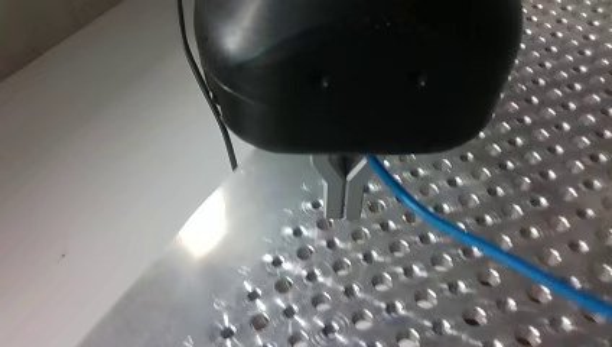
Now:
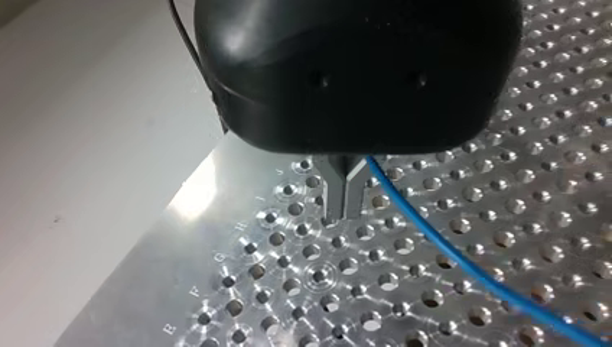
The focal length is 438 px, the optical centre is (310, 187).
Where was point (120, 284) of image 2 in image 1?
[110, 330]
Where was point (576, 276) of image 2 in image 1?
out of view
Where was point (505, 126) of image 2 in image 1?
[534, 168]
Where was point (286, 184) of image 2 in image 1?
[295, 225]
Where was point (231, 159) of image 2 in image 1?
[238, 197]
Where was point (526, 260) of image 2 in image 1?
[565, 319]
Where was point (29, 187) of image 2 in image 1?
[38, 220]
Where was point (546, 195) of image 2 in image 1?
[583, 245]
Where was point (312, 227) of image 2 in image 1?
[323, 273]
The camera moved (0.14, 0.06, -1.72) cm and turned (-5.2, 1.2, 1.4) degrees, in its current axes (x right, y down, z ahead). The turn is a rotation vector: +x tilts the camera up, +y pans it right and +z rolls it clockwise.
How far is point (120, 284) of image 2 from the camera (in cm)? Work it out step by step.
In image 1: (110, 330)
Lens distortion: small
Corrected for the turn = (110, 330) rotated by (5.2, -1.2, -1.4) degrees = (107, 293)
Shift in x = 107 - 120 = -13 px
Pixels from centre = 107 - 310 = -203 px
Depth = (focal length * move right - pixels from centre * move ahead) / shift = (438 * 0.14 - (-203) * (-1.72)) / (-13) = (61.32 - 349.16) / (-13) = -287.84 / (-13) = 22.1 cm
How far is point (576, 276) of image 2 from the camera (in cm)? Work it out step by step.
In image 1: out of view, so can't triangulate
Estimated depth: about 18.8 cm
